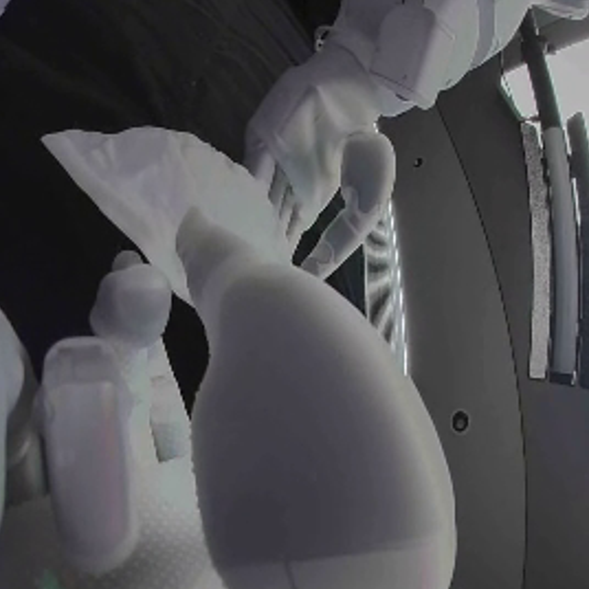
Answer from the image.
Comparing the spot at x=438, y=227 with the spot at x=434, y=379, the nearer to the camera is the spot at x=434, y=379.
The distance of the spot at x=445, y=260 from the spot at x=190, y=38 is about 1.51 metres.
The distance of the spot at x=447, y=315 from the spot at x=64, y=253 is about 1.61 metres.
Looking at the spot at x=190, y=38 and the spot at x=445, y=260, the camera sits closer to the spot at x=190, y=38.
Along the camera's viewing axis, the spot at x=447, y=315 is 1.48 metres out.
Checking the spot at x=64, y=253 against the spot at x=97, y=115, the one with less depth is the spot at x=64, y=253.
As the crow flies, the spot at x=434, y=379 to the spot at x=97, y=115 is 1.57 metres.
